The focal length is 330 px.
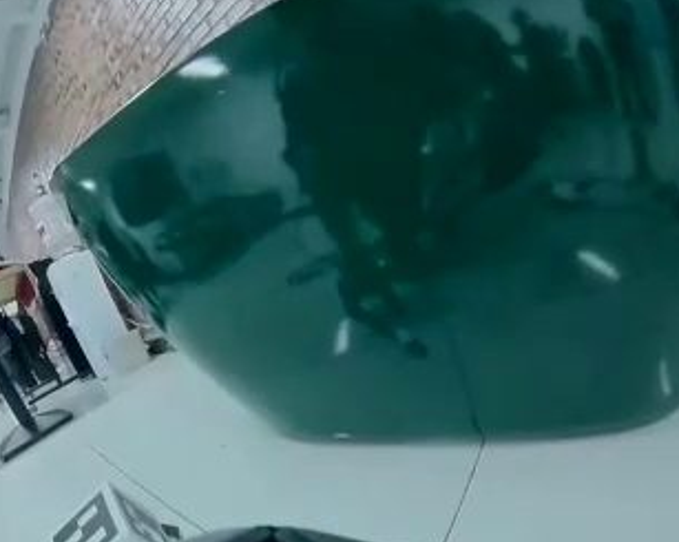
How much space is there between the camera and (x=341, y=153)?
1.062 feet

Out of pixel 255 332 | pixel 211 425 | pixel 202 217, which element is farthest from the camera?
pixel 211 425

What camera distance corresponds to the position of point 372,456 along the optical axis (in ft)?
1.47

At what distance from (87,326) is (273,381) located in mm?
1964

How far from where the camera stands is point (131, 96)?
1.36 meters

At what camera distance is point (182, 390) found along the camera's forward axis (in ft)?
3.42

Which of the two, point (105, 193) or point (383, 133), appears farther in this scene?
point (105, 193)

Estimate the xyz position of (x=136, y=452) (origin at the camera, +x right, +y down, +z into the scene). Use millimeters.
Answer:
(-509, 437, 654)

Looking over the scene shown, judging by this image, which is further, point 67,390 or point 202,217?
point 67,390

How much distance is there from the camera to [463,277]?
0.33 meters

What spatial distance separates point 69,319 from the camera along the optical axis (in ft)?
5.80

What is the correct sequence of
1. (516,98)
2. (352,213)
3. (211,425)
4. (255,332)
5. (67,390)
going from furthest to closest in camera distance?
1. (67,390)
2. (211,425)
3. (255,332)
4. (352,213)
5. (516,98)

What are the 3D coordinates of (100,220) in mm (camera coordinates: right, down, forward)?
(-367, -100, 460)

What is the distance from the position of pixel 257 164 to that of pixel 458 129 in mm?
193

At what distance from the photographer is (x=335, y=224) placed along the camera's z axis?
0.35 meters

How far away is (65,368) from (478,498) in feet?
9.65

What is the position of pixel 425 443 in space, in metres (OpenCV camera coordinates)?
(0.133, 0.241, 0.443)

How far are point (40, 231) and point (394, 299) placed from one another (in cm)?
236.4

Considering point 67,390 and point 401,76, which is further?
point 67,390

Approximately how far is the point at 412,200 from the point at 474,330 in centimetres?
14.9

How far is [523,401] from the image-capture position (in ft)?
1.19

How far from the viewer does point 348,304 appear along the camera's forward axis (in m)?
0.39

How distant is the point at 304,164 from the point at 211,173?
0.11 meters
